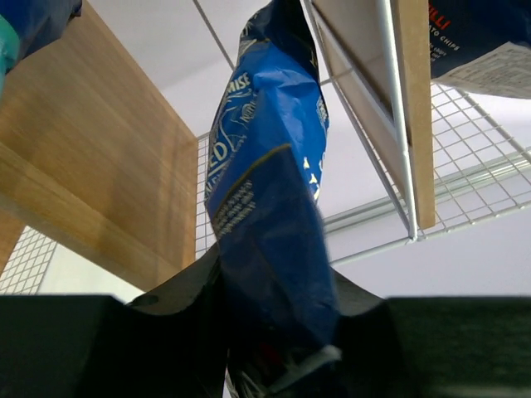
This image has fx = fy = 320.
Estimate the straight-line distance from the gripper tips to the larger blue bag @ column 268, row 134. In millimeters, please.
74 millimeters
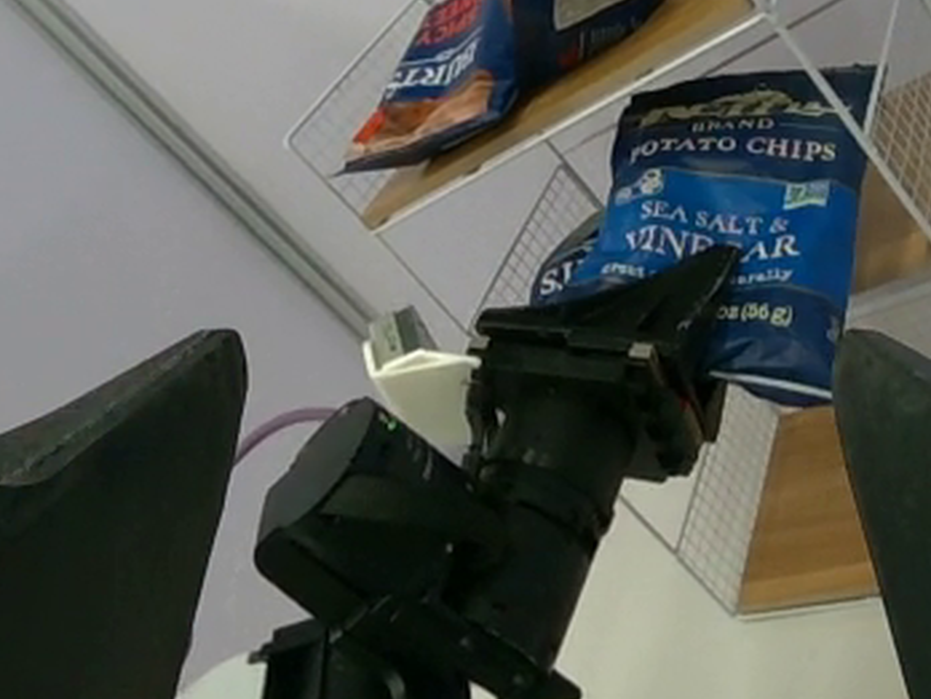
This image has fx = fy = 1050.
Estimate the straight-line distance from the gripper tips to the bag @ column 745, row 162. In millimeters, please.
383 millimeters
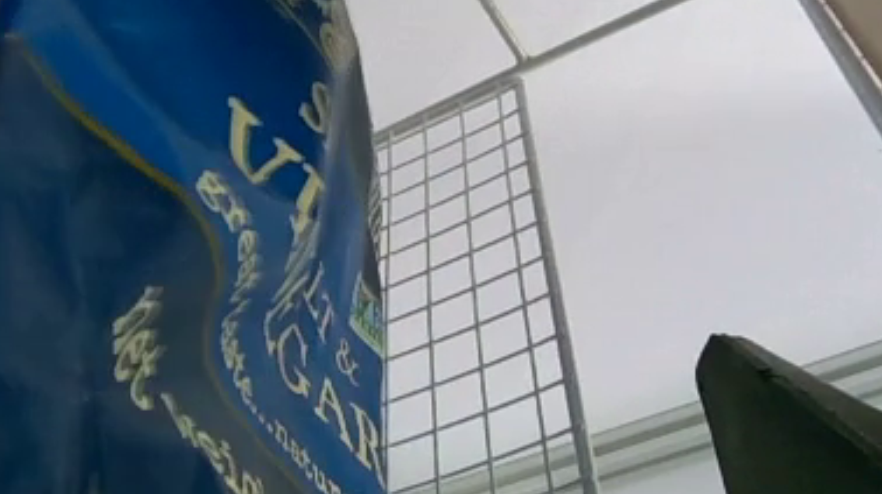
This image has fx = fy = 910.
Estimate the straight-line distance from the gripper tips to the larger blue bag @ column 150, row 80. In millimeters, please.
69 millimeters
